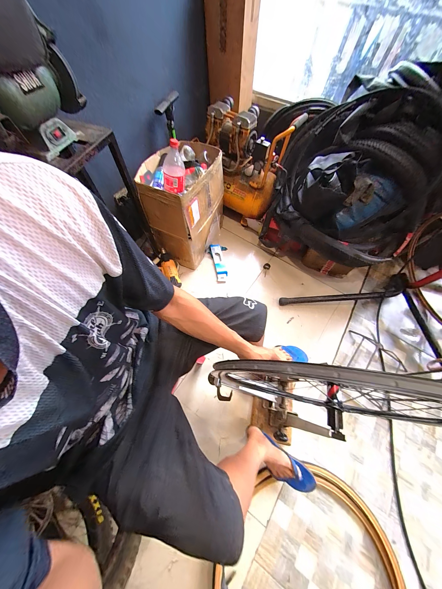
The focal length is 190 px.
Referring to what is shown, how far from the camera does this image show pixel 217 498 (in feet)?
1.353

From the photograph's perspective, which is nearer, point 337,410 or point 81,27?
point 337,410

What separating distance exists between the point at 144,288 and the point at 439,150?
1214mm

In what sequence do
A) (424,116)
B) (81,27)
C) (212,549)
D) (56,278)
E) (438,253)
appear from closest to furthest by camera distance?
(56,278)
(212,549)
(81,27)
(424,116)
(438,253)

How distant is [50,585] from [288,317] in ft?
3.631

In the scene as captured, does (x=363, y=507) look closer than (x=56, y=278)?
No

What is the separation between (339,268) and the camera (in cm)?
122.0

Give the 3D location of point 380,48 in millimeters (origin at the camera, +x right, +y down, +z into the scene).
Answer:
(1050, -1623, 1272)

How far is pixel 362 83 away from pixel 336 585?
200.4cm

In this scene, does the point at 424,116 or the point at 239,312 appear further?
the point at 424,116

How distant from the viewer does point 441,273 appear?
923 millimetres

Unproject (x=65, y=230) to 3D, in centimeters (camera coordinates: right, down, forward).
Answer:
(-15.7, -6.4, 19.5)

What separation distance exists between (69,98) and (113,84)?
417 millimetres

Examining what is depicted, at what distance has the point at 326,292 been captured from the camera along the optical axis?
3.802 ft

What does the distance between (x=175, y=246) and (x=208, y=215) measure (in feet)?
0.833

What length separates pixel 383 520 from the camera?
2.514 feet

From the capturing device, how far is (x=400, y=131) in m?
0.811

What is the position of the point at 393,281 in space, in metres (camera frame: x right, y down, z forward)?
(1.095, -0.082, 1.225)

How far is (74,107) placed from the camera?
0.579m

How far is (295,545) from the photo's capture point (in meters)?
0.734

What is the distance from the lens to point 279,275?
126.1cm

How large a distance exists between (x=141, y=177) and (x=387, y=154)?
1.138 meters

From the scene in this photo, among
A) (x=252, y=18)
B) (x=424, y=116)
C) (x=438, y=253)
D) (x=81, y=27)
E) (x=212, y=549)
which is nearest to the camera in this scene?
(x=212, y=549)
